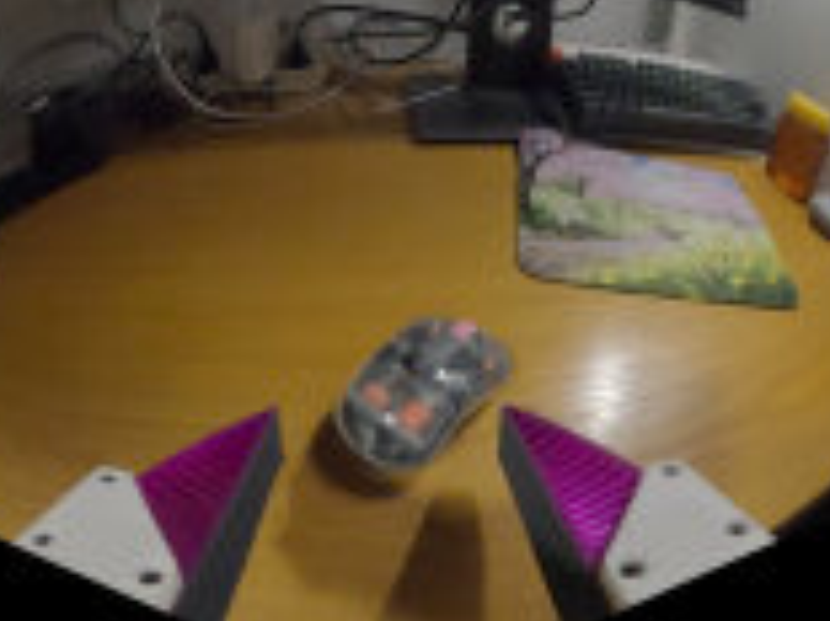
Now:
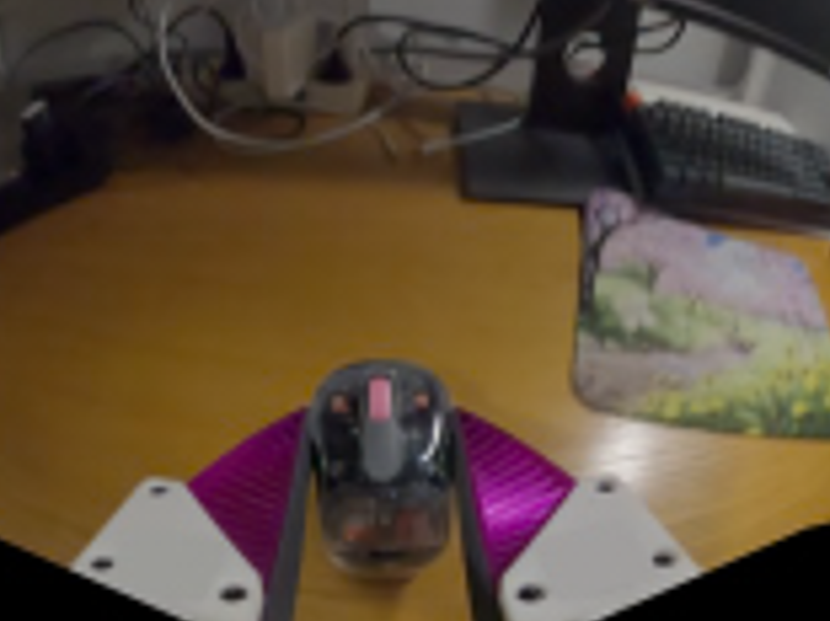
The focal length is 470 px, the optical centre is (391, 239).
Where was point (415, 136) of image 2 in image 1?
[369, 103]
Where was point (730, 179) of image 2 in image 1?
[650, 109]
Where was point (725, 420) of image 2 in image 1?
[662, 286]
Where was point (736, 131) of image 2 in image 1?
[655, 73]
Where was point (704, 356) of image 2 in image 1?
[635, 241]
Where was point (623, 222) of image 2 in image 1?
[554, 150]
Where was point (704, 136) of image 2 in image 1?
[623, 78]
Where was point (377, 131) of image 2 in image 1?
[337, 102]
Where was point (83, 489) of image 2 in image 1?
[110, 386]
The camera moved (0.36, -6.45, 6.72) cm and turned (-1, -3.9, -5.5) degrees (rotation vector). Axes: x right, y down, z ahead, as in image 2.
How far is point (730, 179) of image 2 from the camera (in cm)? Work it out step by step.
Same point in image 1: (650, 109)
Lens distortion: too large to triangulate
Depth ≈ 35.4 cm
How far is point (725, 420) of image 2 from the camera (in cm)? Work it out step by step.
Same point in image 1: (662, 286)
Lens distortion: too large to triangulate
Depth ≈ 22.0 cm
